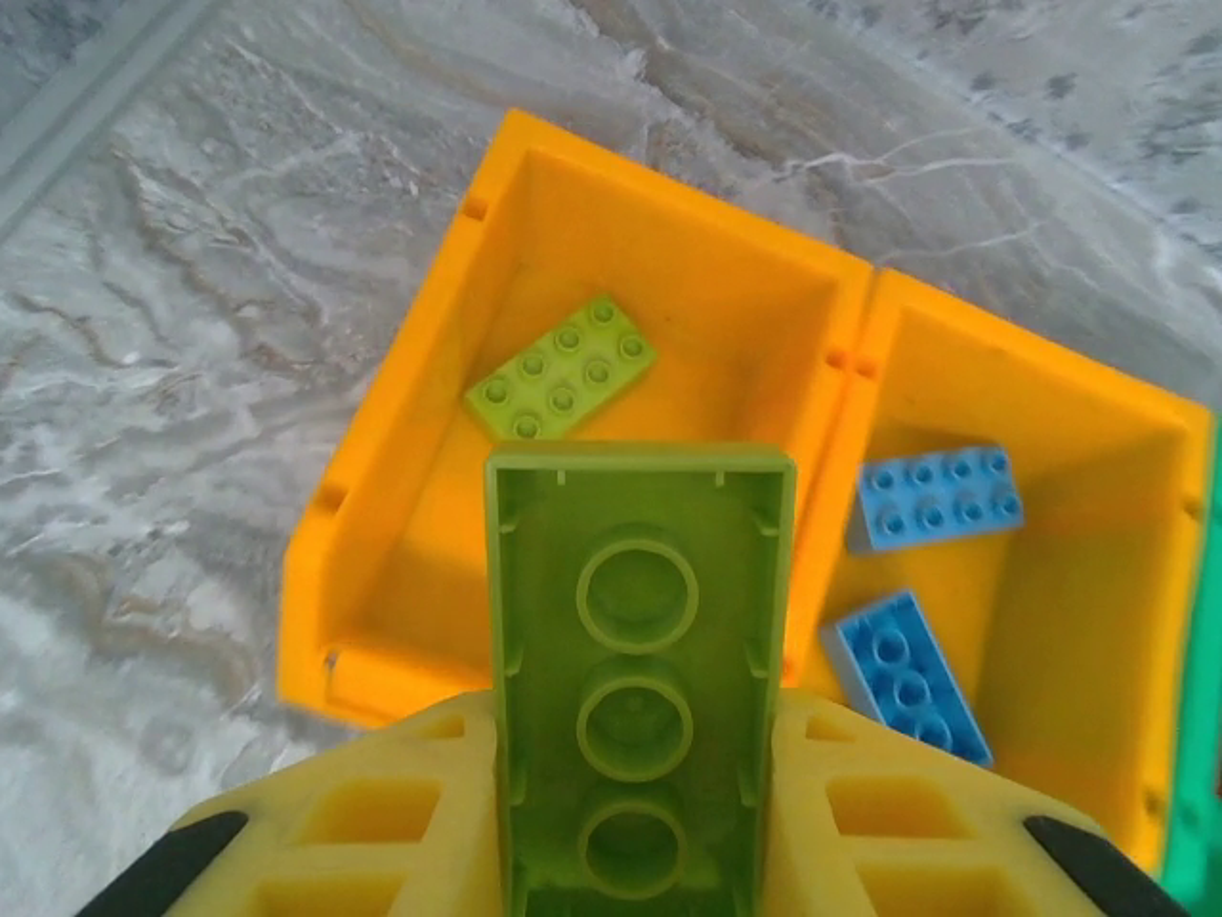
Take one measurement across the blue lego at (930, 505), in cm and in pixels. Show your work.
Physical span ≈ 3.0 cm
Endpoints: (921, 456), (937, 538)
Apparent span = √((937 − 921)² + (538 − 456)²) = 84 px
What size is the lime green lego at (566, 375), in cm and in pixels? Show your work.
Physical span ≈ 6.4 cm
Endpoints: (491, 430), (634, 326)
Apparent span = √((634 − 491)² + (430 − 326)²) = 177 px
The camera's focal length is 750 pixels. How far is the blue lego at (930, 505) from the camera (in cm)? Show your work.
Distance from the camera = focal length × physical span ÷ apparent span = 750 × 3.0 ÷ 84 = 26.8 cm
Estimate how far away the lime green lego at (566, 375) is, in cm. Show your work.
Distance from the camera = focal length × physical span ÷ apparent span = 750 × 6.4 ÷ 177 = 27.1 cm
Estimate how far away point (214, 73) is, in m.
0.29
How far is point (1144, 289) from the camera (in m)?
0.34
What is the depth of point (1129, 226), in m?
0.35
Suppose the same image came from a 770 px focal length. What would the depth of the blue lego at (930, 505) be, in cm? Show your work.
Distance from the camera = focal length × physical span ÷ apparent span = 770 × 3.0 ÷ 84 = 27.5 cm
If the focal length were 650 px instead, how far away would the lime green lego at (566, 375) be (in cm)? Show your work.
Distance from the camera = focal length × physical span ÷ apparent span = 650 × 6.4 ÷ 177 = 23.5 cm
